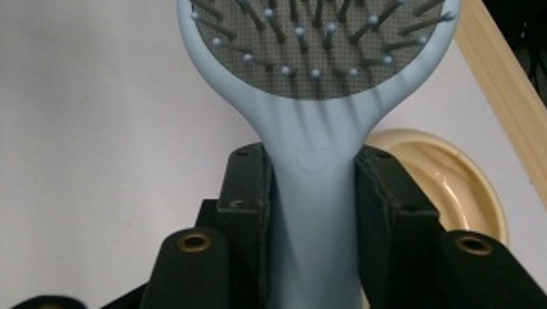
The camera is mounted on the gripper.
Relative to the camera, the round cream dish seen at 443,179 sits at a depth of 9.6 inches.
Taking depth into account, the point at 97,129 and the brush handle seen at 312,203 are 9.2 inches apart.
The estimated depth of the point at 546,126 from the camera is 16.6 inches.
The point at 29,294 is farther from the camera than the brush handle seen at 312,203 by 5.9 inches.
